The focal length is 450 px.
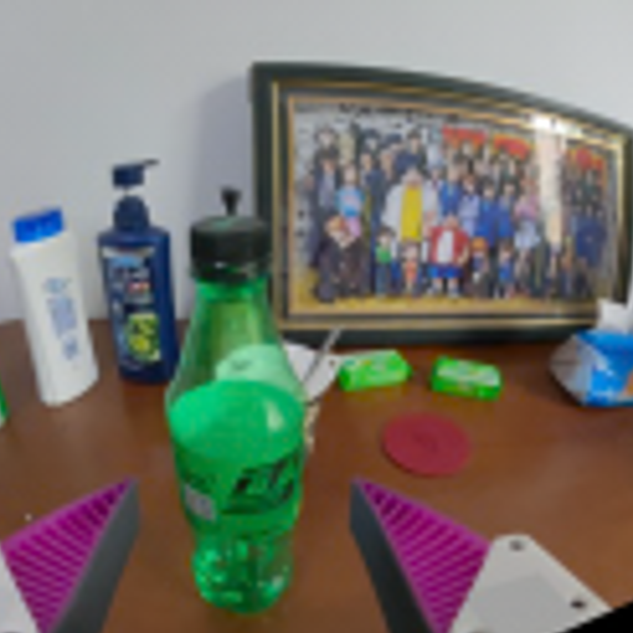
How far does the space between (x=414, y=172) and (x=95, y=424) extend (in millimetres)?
475

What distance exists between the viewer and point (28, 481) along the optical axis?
32.4cm

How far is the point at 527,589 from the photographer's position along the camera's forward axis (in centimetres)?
7.9

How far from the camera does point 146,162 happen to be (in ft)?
1.356

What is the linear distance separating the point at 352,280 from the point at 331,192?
112mm

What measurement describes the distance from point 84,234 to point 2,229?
0.451 ft

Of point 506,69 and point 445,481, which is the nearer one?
point 445,481

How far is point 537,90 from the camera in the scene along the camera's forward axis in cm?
57.6

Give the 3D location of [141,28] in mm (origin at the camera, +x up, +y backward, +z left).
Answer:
(378, -464, 212)

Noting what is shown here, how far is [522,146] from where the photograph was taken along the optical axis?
0.552 m

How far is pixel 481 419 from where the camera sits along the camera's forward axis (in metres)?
0.462

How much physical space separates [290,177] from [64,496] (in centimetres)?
42.2

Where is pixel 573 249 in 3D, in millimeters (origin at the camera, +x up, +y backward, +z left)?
(100, -603, -400)

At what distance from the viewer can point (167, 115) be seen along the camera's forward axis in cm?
52.2

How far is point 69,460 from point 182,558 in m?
0.158

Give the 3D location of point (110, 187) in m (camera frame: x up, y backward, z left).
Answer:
(0.177, -0.546, 0.273)

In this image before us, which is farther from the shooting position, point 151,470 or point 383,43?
point 383,43

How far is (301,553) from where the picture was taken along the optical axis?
30.4cm

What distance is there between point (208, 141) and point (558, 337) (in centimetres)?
58.3

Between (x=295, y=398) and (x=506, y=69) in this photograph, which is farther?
(x=506, y=69)

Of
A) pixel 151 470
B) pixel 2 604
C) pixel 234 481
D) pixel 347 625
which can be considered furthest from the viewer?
pixel 151 470

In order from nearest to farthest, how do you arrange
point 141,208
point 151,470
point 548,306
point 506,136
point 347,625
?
point 347,625, point 151,470, point 141,208, point 506,136, point 548,306

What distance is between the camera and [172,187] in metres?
0.562
